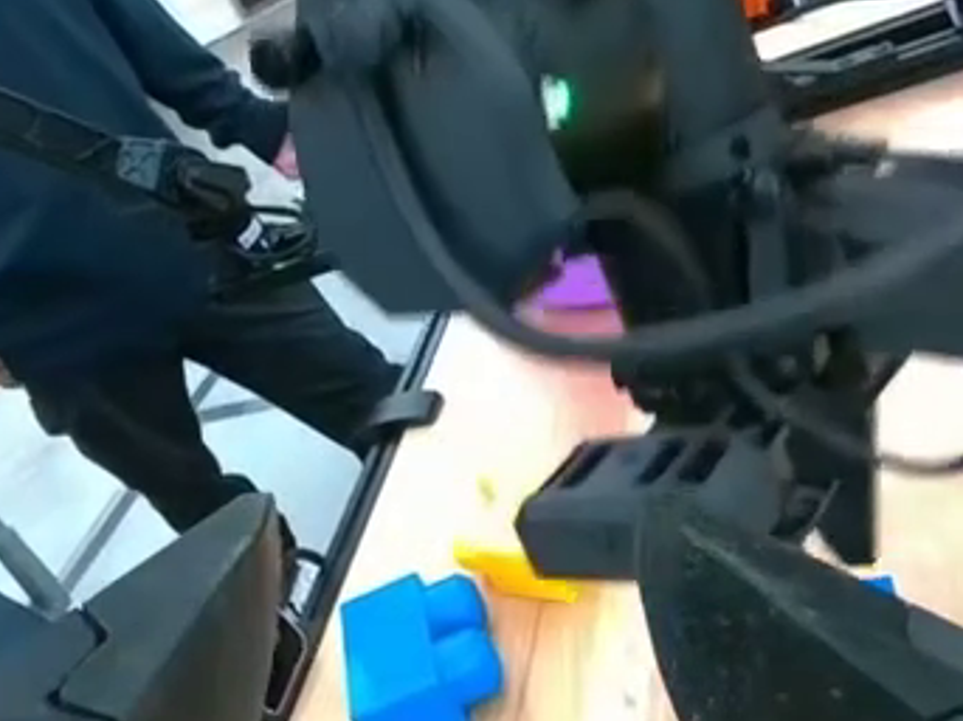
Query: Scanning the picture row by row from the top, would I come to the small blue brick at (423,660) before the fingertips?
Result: no
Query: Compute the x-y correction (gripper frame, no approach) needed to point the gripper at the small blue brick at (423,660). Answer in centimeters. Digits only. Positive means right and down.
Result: [1.1, 17.1]
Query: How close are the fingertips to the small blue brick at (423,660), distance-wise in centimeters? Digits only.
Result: 26.0
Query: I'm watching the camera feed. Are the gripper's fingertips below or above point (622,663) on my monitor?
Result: above
